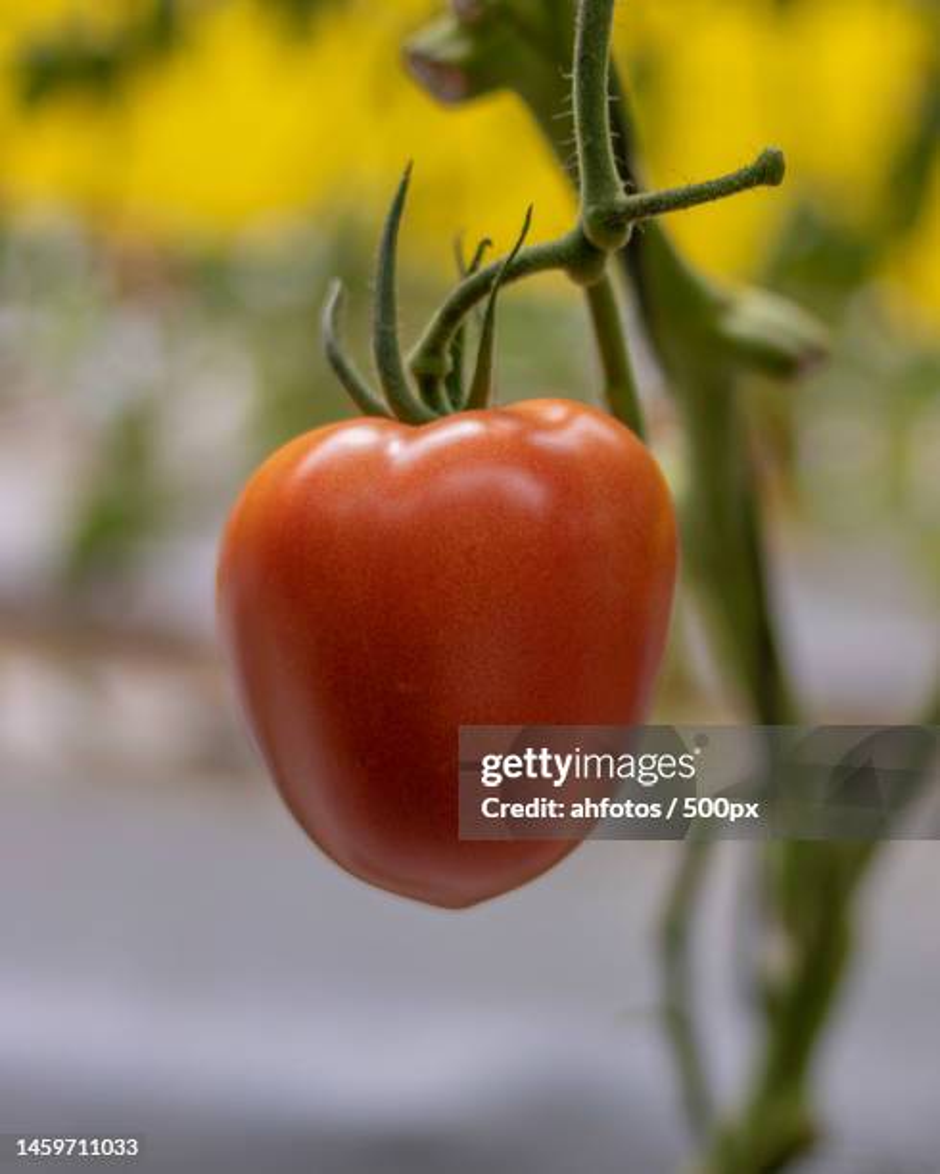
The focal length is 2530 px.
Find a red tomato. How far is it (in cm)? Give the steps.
Pixel: (442, 618)
Opposite edges: (300, 821), (587, 407)
Apparent size = √((587 - 300)² + (821 - 407)²) = 504 px
Physical size ≈ 7.4 cm
Depth = focal length × physical size / apparent size = 2530 × 7.4 / 504 = 37.1 cm
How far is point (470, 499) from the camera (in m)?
0.369
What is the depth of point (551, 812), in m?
0.383
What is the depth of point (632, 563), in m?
0.372
